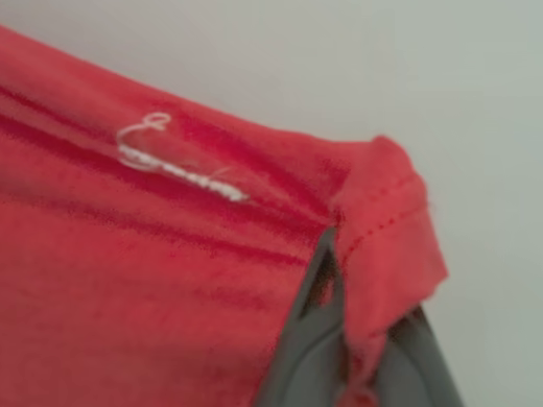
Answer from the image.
Q: How far is pixel (400, 16) from where the picture was taken? Round it. Reply in plain English.
A: About 22 cm from the camera.
Q: Judge whether pixel (281, 87) lies more than 11 cm away from the camera. Answer yes or no.
A: yes
Q: Who's farther from the camera here, pixel (144, 49) or pixel (451, 26)? Reply in plain English.
A: Pixel (144, 49) is further away.
